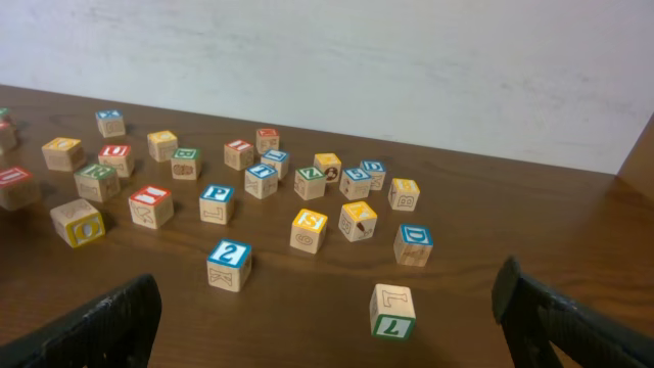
[INFO] the block located at <230, 257> horizontal offset from tool tip: left: 0.081 m
[INFO] jaw tips to the block located at <230, 257> forward along the gripper's axis: 0.159 m
